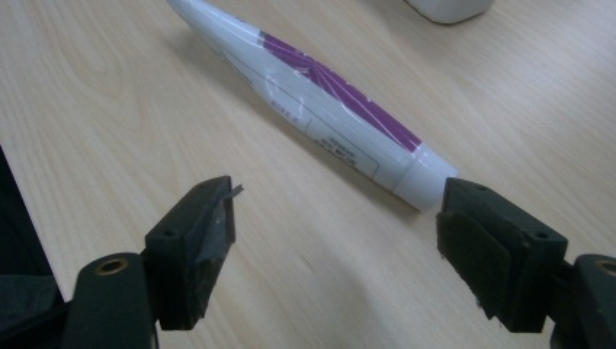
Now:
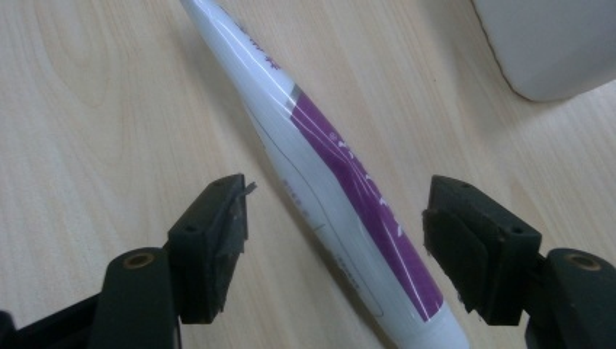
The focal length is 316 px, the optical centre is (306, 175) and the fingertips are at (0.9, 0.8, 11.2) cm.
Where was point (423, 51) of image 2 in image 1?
[354, 13]
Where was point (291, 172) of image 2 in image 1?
[274, 91]
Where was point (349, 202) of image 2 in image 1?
[326, 92]
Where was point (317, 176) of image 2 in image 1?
[293, 84]
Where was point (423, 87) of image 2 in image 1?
[362, 34]
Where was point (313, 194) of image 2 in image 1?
[296, 100]
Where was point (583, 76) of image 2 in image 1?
out of view
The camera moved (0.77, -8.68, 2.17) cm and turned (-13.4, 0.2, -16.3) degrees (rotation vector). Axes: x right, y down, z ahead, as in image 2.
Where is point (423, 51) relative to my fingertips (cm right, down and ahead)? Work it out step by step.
Match in image 1: (354, 13)
Lens distortion: small
Corrected for the turn = (354, 13) rotated by (13.4, -0.2, 16.3) degrees = (423, -69)
Parallax in y = -69 - 51 = -120 px
Pixels from centre = -69 - 175 = -244 px
Depth = (focal length * move down - pixels from centre * move ahead) / parallax = (316 * (-8.68) - (-244) * 2.17) / (-120) = (-2742.88 - (-529.48)) / (-120) = -2213.4 / (-120) = 18.4 cm
Right of the camera = (x - centre x) * depth / focal length = (423 - 306) * 18.4 / 316 = 6.8 cm
Down from the camera = (y - centre y) * depth / focal length = (51 - 175) * 18.4 / 316 = -7.2 cm
From the fingertips = (right, down, depth) - fingertips = (6.8, -7.2, 18.4) - (0.9, 0.8, 11.2) = (5.9, -8.0, 7.2) cm
Between the fingers? no
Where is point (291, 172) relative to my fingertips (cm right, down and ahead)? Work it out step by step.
Match in image 1: (274, 91)
Lens distortion: small
Corrected for the turn = (274, 91) rotated by (13.4, -0.2, 16.3) degrees = (308, -1)
Parallax in y = -1 - 172 = -173 px
Pixels from centre = -1 - 175 = -176 px
Depth = (focal length * move down - pixels from centre * move ahead) / parallax = (316 * (-8.68) - (-176) * 2.17) / (-173) = (-2742.88 - (-381.92)) / (-173) = -2360.96 / (-173) = 13.6 cm
Right of the camera = (x - centre x) * depth / focal length = (291 - 306) * 13.6 / 316 = -0.6 cm
Down from the camera = (y - centre y) * depth / focal length = (172 - 175) * 13.6 / 316 = -0.1 cm
From the fingertips = (right, down, depth) - fingertips = (-0.6, -0.1, 13.6) - (0.9, 0.8, 11.2) = (-1.5, -0.9, 2.4) cm
Between the fingers? no
